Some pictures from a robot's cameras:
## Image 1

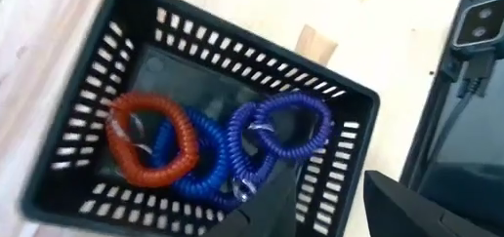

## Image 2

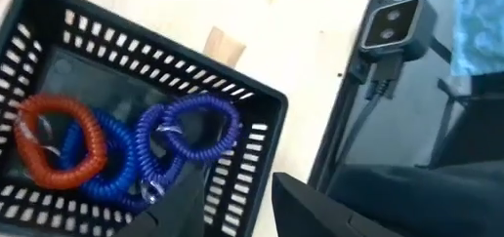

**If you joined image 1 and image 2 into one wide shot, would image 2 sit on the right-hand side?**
yes

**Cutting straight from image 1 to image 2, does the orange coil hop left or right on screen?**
left

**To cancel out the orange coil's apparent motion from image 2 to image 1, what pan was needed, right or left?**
right

